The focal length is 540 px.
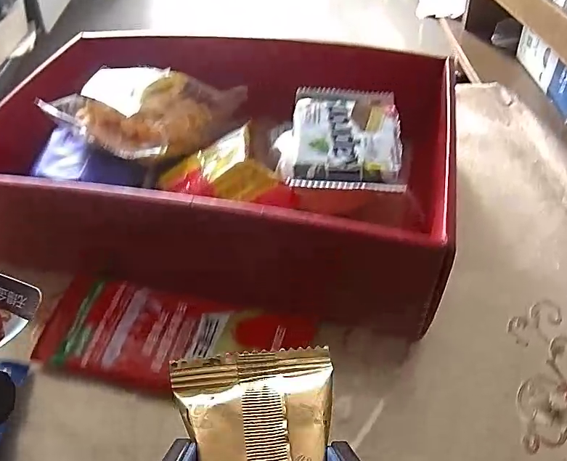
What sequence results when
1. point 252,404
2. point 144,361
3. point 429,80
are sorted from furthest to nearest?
point 429,80 > point 144,361 > point 252,404

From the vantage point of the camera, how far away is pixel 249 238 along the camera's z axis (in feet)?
0.781

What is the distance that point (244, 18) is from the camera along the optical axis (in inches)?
51.37

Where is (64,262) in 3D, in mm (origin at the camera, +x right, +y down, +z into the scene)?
(-123, 15, 288)

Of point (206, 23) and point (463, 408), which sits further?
point (206, 23)

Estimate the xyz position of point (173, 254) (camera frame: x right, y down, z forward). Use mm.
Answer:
(-53, 11, 258)

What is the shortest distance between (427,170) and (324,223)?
0.133m

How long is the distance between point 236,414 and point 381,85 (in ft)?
0.918

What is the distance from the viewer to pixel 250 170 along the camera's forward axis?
0.286 meters

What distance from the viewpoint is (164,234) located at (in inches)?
9.86

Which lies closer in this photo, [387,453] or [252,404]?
[252,404]

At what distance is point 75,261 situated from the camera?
0.933 ft

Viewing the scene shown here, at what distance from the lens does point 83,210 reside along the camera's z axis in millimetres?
253

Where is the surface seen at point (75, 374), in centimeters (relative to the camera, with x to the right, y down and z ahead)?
(-10.4, 7.0, 25.0)

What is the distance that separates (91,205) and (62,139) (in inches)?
4.21

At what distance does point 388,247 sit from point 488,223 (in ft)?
0.431

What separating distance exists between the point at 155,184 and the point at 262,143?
0.090m

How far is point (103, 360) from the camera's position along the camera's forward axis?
24.6cm

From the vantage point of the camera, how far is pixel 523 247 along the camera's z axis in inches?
12.15

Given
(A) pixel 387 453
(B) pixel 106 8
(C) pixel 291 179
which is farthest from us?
(B) pixel 106 8

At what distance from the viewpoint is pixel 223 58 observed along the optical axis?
37.6 centimetres

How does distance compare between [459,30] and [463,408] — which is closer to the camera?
[463,408]

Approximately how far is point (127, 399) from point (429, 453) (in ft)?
0.471
